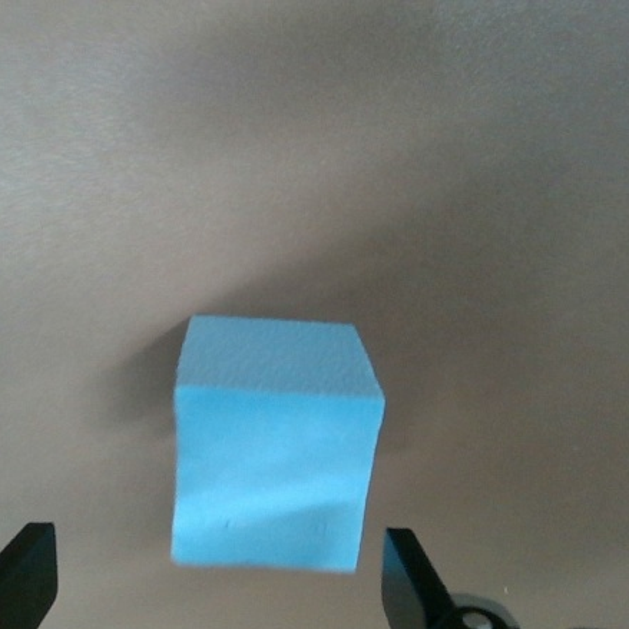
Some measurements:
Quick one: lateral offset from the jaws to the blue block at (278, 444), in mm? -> Right 17 millimeters.
